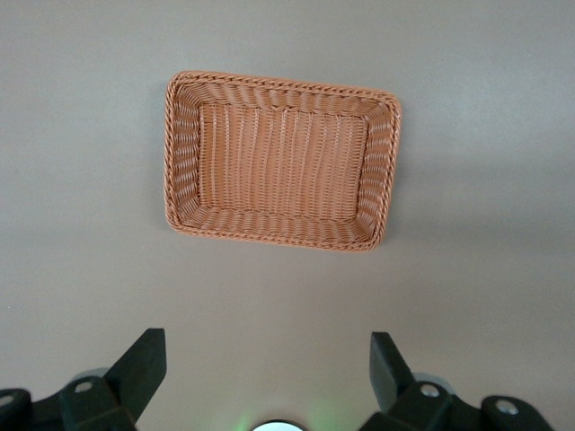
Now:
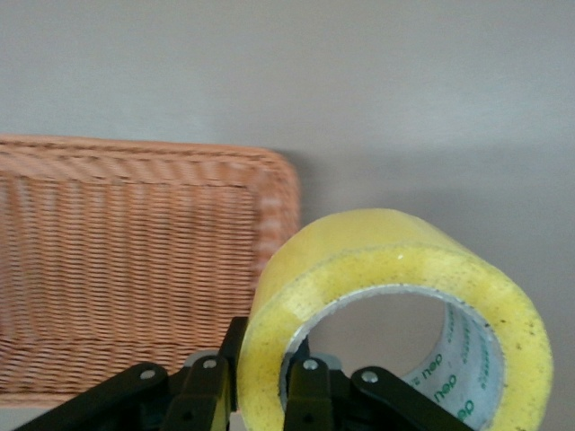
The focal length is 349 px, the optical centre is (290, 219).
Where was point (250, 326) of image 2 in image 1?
moved
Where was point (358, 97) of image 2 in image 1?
[435, 64]
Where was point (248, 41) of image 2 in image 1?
[371, 27]
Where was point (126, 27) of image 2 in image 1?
[298, 15]
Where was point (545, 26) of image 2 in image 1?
[559, 22]
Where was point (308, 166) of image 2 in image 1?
[400, 107]
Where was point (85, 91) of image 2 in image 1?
[270, 53]
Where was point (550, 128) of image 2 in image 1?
[557, 89]
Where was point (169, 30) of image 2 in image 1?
[324, 18]
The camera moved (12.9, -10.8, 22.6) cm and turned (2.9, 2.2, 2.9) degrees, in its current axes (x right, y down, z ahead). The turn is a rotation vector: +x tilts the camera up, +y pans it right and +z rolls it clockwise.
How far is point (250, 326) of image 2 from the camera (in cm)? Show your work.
Same point in image 1: it moved, so can't triangulate
Depth by eye ≈ 12.3 cm
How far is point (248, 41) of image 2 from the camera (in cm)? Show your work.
Same point in image 1: (371, 27)
Lens distortion: small
Without the rotation = (371, 27) rotated by (-2.9, -2.2, -2.9) degrees = (346, 47)
Shift in x = 346 - 248 = 98 px
Pixels from centre = 346 - 290 = 56 px
Depth = (focal length × move right - pixels from centre × move ahead) / shift = (349 × 12.9 - 56 × 22.6) / 98 = (4502.1 - 1265.6) / 98 = 3236.5 / 98 = 33.0 cm
